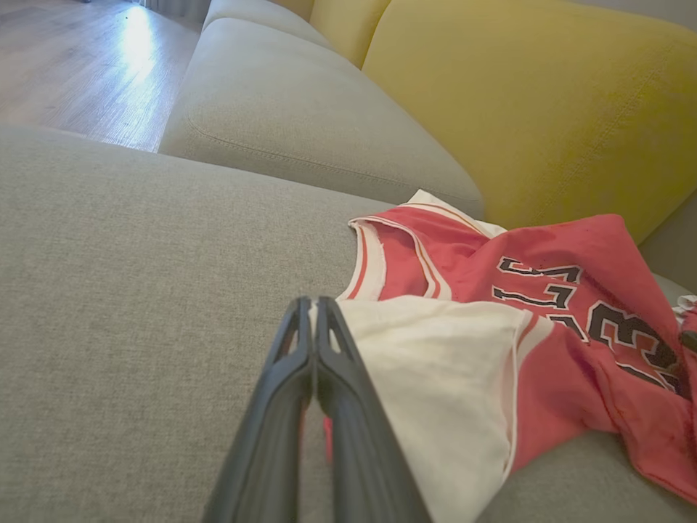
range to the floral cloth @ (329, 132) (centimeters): not visible
